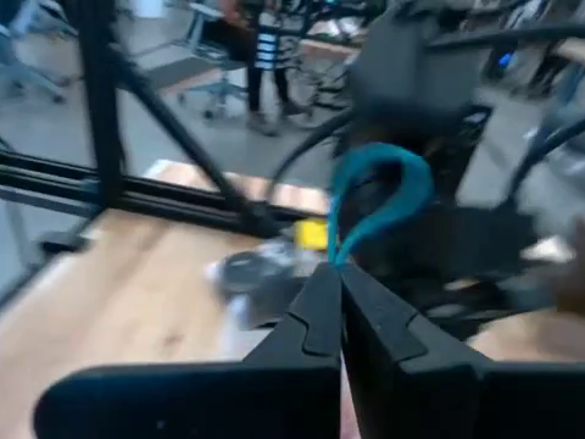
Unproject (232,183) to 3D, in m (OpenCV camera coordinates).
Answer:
(-0.085, -0.051, 0.562)

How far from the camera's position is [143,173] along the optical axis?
0.678 m

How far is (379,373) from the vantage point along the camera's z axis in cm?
6.9

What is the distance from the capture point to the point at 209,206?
24.22 inches

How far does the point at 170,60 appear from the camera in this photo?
12.000 ft

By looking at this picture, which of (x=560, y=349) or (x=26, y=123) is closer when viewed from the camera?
(x=560, y=349)

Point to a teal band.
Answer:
(375, 196)

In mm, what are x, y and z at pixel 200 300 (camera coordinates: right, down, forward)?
(-108, 96, 472)

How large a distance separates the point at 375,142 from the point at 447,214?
54mm

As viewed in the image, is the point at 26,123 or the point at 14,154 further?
the point at 26,123

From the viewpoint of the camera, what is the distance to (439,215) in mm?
202

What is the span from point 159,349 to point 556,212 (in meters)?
2.664

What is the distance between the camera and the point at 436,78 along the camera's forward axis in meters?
0.183

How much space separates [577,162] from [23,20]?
10.948 feet

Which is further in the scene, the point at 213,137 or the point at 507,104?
the point at 507,104

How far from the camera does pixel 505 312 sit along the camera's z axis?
8.98 inches

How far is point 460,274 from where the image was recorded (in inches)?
7.93

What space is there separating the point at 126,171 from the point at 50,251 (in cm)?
15.2
